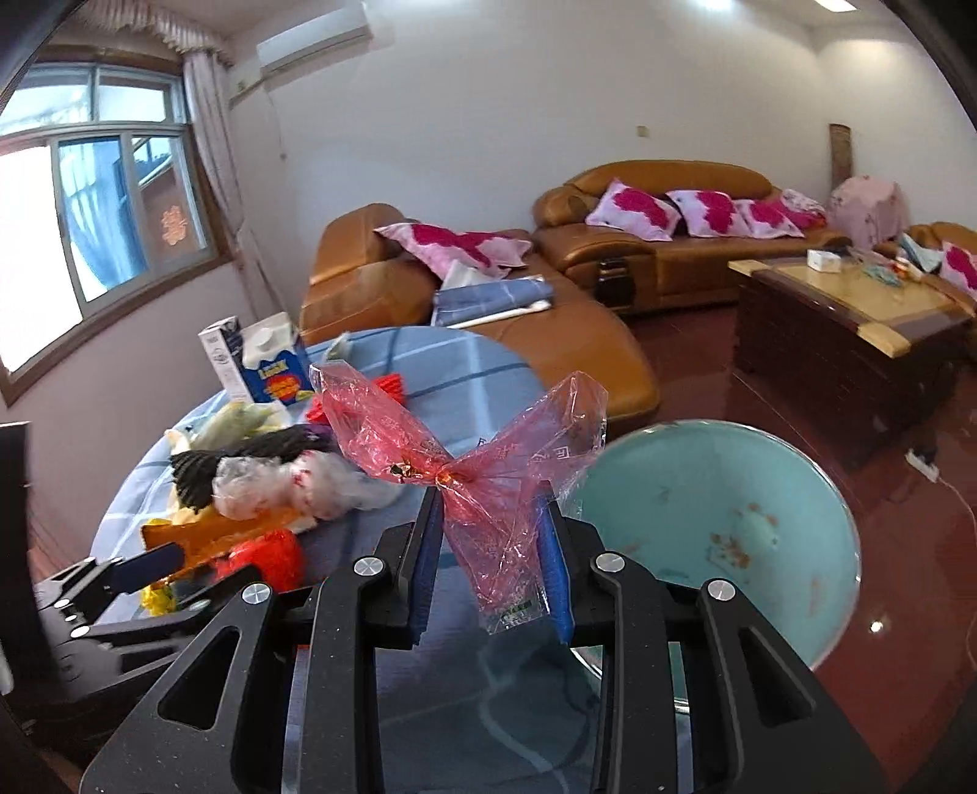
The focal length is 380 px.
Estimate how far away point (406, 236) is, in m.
1.369
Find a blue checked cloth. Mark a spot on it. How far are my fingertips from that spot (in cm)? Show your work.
Where the fingertips would meet: pixel (486, 505), depth ≈ 12.9 cm
Blue checked cloth: pixel (459, 304), depth ≈ 117.9 cm
Forward = object depth - fingertip depth = 117.9 - 12.9 = 105.0 cm
Right of the fingertips ≈ -7.8 cm
Down from the fingertips ≈ -34.5 cm
Total distance = sqrt(forward^2 + right^2 + down^2) = sqrt(105.0^2 + (-7.8)^2 + (-34.5)^2) = 110.8 cm
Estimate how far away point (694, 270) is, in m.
1.648
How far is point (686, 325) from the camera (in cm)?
169.9
